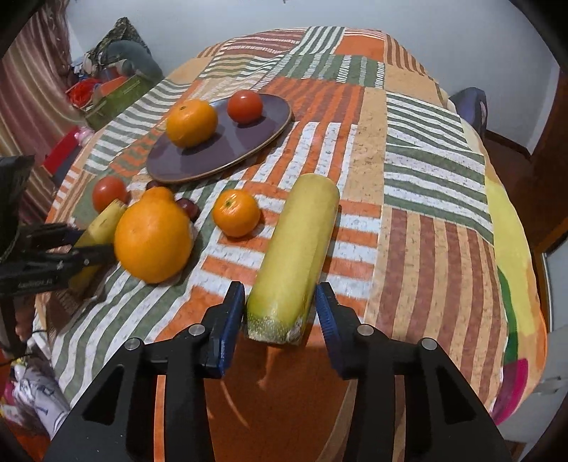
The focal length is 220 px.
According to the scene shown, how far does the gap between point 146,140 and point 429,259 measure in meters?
0.422

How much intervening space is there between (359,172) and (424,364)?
0.551ft

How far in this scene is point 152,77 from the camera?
1.094 metres

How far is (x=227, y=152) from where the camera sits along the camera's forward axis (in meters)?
0.228

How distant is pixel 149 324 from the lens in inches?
4.72

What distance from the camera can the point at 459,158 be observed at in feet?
0.549

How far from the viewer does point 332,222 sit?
5.29 inches

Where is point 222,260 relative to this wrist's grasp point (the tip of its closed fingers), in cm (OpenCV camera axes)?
(-4.1, -1.9, 2.4)

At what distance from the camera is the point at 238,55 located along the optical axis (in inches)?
15.72

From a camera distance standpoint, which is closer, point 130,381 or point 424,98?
point 130,381

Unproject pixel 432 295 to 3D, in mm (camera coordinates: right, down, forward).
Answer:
(103, 39, 116)

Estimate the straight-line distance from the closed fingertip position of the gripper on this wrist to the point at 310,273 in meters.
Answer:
0.029

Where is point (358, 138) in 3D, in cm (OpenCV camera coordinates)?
(8.5, -10.3, 20.4)

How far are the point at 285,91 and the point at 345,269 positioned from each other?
12.00 inches

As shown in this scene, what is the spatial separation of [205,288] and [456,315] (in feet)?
0.576

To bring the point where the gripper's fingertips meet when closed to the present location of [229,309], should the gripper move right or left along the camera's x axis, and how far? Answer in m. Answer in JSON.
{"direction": "left", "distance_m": 0.022}

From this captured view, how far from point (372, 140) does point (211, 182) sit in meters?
0.170

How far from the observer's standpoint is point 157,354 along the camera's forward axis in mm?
63

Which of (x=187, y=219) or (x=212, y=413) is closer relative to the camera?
(x=212, y=413)

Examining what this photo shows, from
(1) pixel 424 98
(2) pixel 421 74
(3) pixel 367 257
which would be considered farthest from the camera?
(2) pixel 421 74

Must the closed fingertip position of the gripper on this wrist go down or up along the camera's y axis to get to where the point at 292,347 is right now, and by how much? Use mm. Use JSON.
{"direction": "down", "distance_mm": 27}

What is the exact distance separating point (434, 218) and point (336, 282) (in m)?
0.098

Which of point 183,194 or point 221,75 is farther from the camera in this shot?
point 221,75

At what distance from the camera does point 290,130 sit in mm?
220

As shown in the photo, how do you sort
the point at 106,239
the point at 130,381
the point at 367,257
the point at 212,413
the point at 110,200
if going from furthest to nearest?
1. the point at 110,200
2. the point at 106,239
3. the point at 367,257
4. the point at 212,413
5. the point at 130,381

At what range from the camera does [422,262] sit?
0.418ft

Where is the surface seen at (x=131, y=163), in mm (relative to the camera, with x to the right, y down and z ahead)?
(-234, -116, 281)
